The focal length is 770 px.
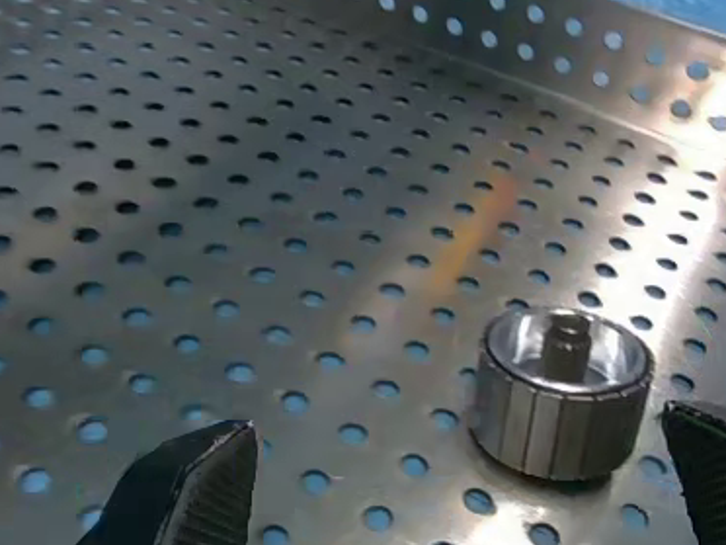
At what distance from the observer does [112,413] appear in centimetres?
19.3

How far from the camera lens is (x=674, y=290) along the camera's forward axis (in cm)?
24.6

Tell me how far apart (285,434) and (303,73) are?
0.189 m

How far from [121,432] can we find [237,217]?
9.1cm

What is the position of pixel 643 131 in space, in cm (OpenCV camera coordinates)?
(11.6, -5.8, 31.8)

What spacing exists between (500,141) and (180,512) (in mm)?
255

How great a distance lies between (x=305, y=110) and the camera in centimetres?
31.2

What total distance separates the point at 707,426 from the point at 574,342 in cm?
8.6

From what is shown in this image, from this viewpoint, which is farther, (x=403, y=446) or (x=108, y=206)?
(x=108, y=206)

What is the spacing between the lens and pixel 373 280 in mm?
239

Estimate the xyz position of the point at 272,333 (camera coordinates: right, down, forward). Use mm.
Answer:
(-26, 18, 220)

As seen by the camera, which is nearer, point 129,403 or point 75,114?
point 129,403

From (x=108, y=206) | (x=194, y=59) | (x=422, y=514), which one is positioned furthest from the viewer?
(x=194, y=59)

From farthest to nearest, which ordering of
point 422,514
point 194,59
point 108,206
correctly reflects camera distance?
point 194,59
point 108,206
point 422,514

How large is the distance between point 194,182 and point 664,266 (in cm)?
16.4

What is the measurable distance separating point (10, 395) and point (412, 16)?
0.245 metres

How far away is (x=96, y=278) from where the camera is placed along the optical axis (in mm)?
230

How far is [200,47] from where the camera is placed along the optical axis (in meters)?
0.341

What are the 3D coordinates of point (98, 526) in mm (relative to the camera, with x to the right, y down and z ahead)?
(-25, 24, 72)

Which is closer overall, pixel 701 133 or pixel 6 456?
pixel 6 456

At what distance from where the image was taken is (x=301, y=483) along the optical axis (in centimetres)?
18.1

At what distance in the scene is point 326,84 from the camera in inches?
12.89

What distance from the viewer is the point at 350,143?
11.70 inches
